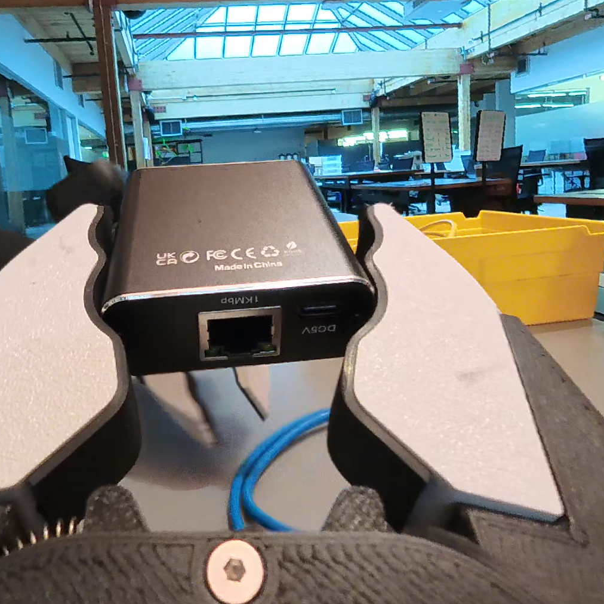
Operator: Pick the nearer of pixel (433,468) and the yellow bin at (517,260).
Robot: Comparing pixel (433,468) with the yellow bin at (517,260), the nearer to the camera is pixel (433,468).
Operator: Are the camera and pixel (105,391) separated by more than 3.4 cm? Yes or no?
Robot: yes
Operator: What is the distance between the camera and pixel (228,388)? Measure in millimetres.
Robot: Looking through the camera, pixel (228,388) is about 404 mm away.
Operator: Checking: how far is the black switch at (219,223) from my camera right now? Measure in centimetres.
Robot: Seen from the camera, the black switch at (219,223) lies at a depth of 10.8 cm.
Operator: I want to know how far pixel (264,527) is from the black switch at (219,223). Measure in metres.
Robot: The black switch at (219,223) lies at a distance from pixel (264,527) of about 0.189 m.
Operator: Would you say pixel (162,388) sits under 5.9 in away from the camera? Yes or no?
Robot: no
